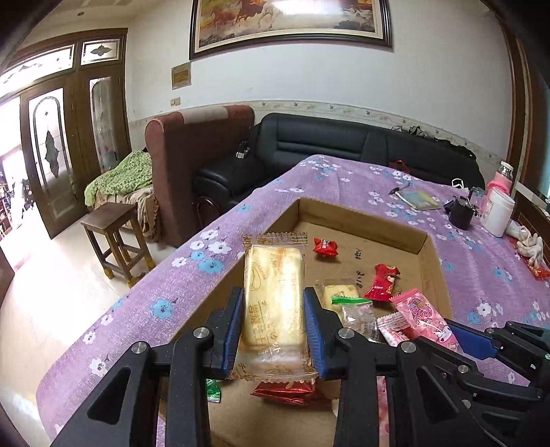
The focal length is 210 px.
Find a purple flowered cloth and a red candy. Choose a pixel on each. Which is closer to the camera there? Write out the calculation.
Purple flowered cloth: pixel (167, 303), depth ≈ 18.1 cm
Red candy: pixel (325, 247), depth ≈ 24.5 cm
Depths: 18.1 < 24.5
Answer: purple flowered cloth
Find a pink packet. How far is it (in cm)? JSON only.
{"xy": [425, 320], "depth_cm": 11.0}
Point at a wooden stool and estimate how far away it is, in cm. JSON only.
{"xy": [106, 221], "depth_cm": 90.0}
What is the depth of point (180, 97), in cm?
183.5
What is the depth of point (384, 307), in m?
0.184
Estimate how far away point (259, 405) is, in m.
0.115
